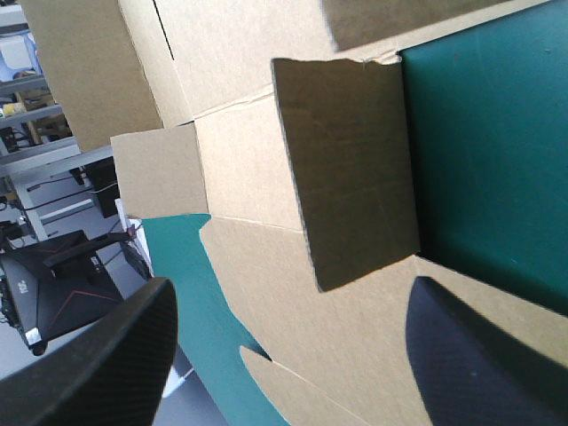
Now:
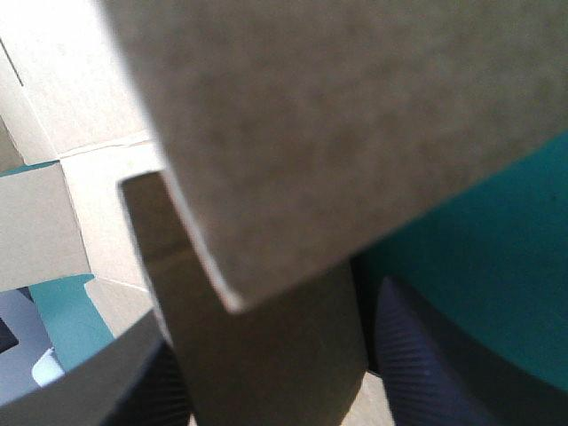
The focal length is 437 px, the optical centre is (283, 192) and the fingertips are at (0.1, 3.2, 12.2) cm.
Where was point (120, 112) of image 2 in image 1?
[248, 73]
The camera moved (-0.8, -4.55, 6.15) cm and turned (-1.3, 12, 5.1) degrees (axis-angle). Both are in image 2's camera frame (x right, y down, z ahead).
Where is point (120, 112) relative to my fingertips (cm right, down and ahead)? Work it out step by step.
In image 1: (248, 73)
Lens distortion: small
Without the rotation = (248, 73) rotated by (1.3, -12, -5.1) degrees = (141, 65)
Parallax in y = 65 − 112 = -47 px
Pixels from centre = 65 − 192 = -127 px
Depth = (focal length × move down − pixels from centre × move ahead) / parallax = (437 × (-4.55) − (-127) × 6.15) / (-47) = (-1988.35 − (-781.05)) / (-47) = -1207.3 / (-47) = 25.7 cm
Right of the camera = (x − centre x) × depth / focal length = (120 − 283) × 25.7 / 437 = -9.6 cm
Down from the camera = (y − centre y) × depth / focal length = (112 − 192) × 25.7 / 437 = -4.7 cm
Offset = (right, down, depth) − fingertips = (-9.6, -4.7, 25.7) − (0.1, 3.2, 12.2) = (-9.7, -7.9, 13.5) cm
Between the fingers? no
